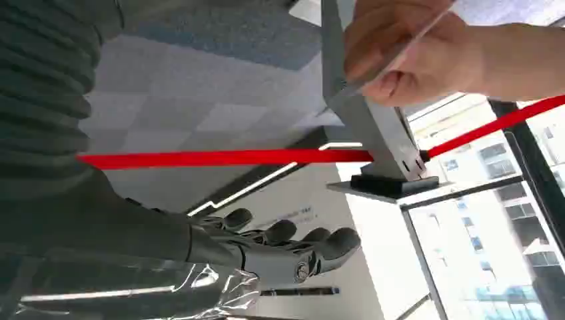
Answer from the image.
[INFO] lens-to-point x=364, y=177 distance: 1.062 m.
